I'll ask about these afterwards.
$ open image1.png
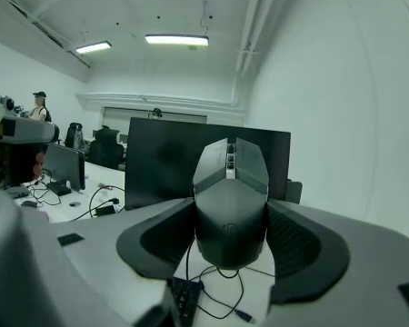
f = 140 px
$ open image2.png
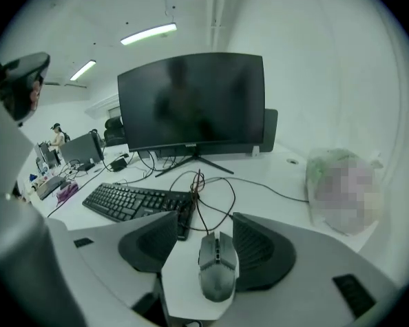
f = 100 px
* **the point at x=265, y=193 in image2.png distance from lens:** 12 in
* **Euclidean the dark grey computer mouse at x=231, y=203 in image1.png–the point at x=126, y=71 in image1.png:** 193 in
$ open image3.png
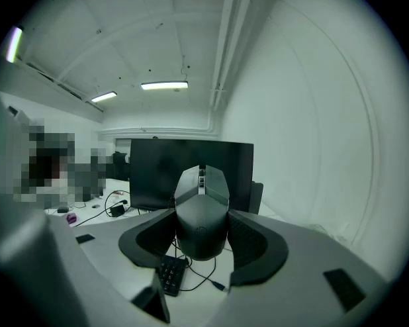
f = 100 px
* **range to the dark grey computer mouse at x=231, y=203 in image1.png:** 3 in
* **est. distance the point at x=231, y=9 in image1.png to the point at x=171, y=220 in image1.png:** 115 in
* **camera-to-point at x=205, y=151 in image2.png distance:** 23 in
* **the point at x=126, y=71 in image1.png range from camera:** 134 in
